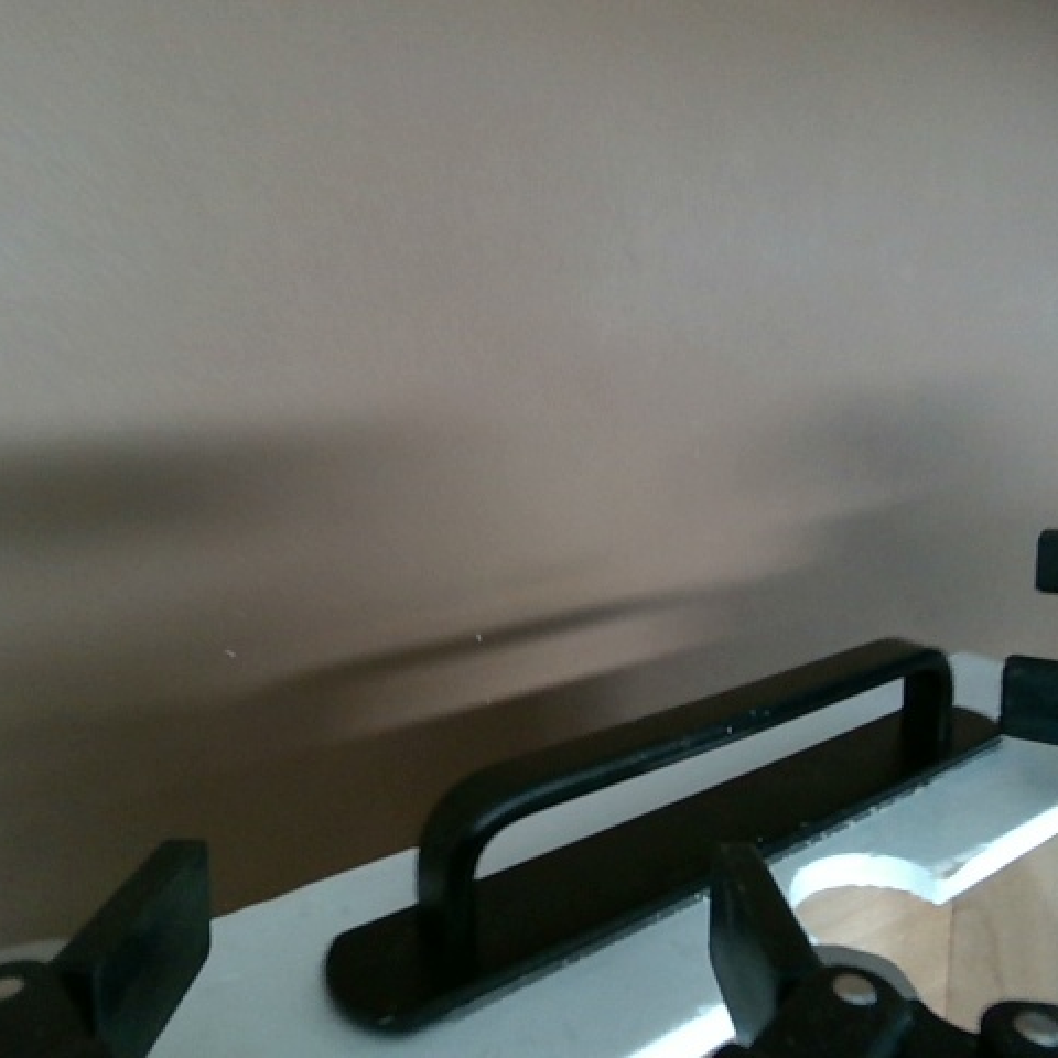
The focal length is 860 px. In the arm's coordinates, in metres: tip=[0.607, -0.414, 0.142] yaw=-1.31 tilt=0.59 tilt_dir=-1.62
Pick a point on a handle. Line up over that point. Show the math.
Handle: at (541, 781)
Spot straight below the gripper: (256, 643)
Gap right in the picture ≈ 0.033 m
Gap up in the picture ≈ -0.004 m
Picture right, in the arm's axes = (cos(yaw), sin(yaw)) = (cos(-1.31), sin(-1.31)) = (0.258, -0.966)
Picture up, in the arm's axes = (-sin(yaw), cos(yaw)) = (0.966, 0.258)
Move = gap right × picture right + gap up × picture up = 0.033 × (0.258, -0.966) + (-0.004) × (0.966, 0.258) = (0.005, -0.033) m
Target = tip + move = (0.607, -0.414) + (0.005, -0.033) = (0.612, -0.447) m
Length of the move = √(0.005² + (-0.033)²) = 0.033 m
Lined up to begin with (within 0.02 m)? 0.033 ≥ 0.02, so no
